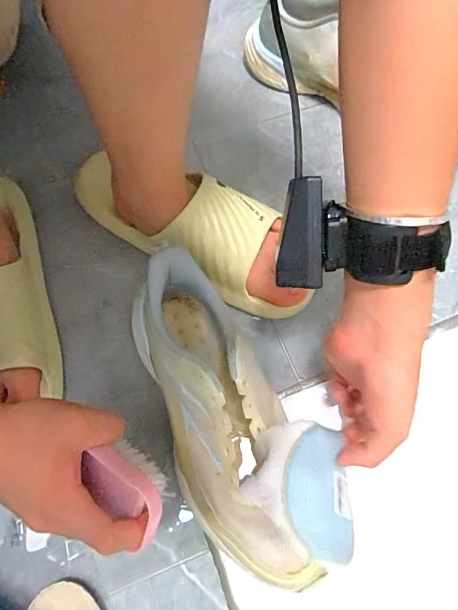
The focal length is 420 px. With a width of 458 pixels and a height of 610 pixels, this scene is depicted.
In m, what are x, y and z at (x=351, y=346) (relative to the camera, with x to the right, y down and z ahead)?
(0.081, 0.027, 0.276)

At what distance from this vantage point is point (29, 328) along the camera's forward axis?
0.360 m

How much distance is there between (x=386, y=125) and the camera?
206 mm

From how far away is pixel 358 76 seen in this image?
8.16 inches

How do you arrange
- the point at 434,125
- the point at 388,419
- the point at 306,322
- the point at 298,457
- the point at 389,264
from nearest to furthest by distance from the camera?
the point at 434,125
the point at 389,264
the point at 388,419
the point at 298,457
the point at 306,322

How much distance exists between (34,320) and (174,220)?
0.504 ft

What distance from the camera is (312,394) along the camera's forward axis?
1.272 ft

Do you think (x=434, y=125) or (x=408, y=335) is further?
(x=408, y=335)

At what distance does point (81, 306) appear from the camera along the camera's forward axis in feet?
1.360

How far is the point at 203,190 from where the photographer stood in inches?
14.85

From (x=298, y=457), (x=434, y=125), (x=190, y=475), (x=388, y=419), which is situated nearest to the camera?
(x=434, y=125)

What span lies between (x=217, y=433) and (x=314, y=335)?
0.490 feet

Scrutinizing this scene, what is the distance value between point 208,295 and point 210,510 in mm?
163

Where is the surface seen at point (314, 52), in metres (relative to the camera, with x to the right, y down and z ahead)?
(0.095, -0.282, 0.465)

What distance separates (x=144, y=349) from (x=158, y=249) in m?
0.094

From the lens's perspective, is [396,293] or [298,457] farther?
[298,457]

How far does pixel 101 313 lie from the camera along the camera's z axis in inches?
16.34

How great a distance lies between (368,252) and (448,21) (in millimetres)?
111

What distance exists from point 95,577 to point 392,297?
1.017 ft

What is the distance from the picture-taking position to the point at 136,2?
0.628 ft

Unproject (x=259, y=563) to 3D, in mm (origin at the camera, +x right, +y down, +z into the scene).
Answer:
(21, 181, 292)

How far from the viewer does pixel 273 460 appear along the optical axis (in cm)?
29.6

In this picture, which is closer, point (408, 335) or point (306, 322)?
point (408, 335)
